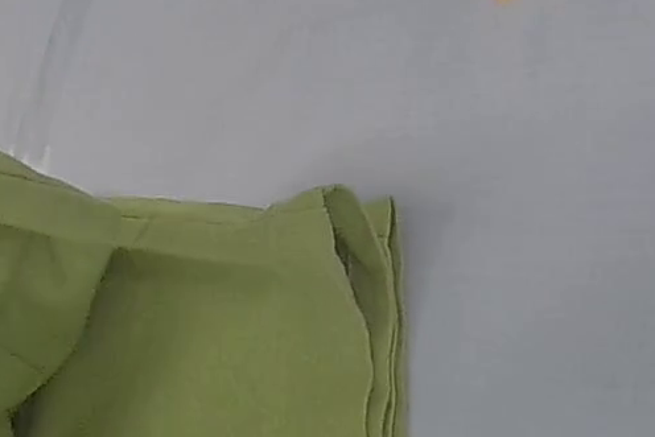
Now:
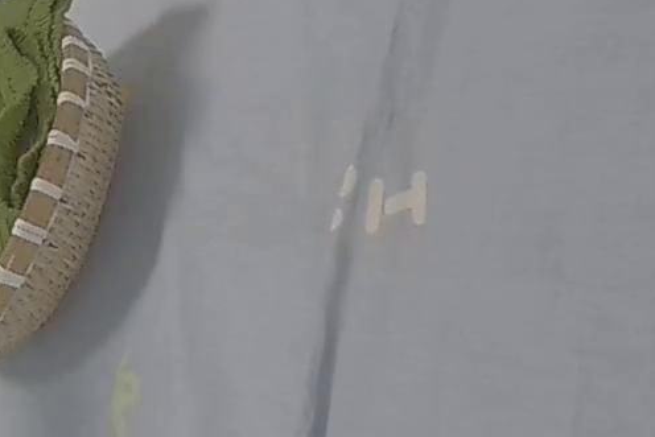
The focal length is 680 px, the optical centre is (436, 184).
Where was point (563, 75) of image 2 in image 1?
[118, 67]
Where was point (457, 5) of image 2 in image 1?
[88, 13]
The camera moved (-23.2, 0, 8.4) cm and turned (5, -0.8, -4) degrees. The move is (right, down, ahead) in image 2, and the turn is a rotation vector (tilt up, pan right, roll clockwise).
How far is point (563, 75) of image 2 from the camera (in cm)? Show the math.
Same point in image 1: (118, 67)
Lens distortion: too large to triangulate
Depth ≈ 29.6 cm
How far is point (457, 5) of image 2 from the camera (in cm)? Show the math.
Same point in image 1: (88, 13)
Lens distortion: too large to triangulate
Depth ≈ 35.0 cm
